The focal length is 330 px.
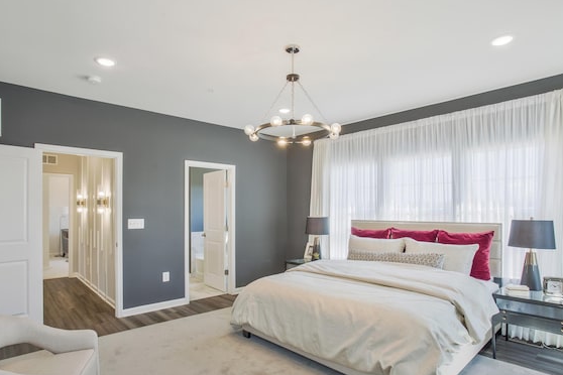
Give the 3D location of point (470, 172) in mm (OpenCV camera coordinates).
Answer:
(2258, -172, 4056)

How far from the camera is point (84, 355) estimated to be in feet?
6.67

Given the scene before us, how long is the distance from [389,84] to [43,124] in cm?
395

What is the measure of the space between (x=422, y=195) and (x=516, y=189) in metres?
1.03

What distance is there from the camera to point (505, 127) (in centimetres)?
379

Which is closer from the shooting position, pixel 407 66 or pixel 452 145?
pixel 407 66

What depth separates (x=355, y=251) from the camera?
4.19m

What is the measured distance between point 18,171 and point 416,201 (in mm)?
4764

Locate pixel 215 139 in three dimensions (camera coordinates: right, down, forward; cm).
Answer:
(-107, -77, 533)

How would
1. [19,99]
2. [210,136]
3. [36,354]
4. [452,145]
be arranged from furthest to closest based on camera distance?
[210,136] → [452,145] → [19,99] → [36,354]

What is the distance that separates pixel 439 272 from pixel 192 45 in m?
3.07

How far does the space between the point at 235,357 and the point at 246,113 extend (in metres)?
3.18

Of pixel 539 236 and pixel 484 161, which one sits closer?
pixel 539 236

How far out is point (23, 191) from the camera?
11.5 ft

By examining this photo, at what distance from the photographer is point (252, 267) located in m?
5.75

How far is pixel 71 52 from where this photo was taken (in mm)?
2886

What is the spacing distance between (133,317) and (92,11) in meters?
3.53

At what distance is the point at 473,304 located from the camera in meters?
2.79

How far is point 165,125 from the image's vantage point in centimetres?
477

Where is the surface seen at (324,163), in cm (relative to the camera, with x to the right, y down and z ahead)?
(72, -40, 566)

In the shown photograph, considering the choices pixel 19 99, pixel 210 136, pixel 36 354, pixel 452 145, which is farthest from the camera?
pixel 210 136

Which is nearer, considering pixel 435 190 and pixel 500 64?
pixel 500 64

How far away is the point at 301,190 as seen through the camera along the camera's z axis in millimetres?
6114
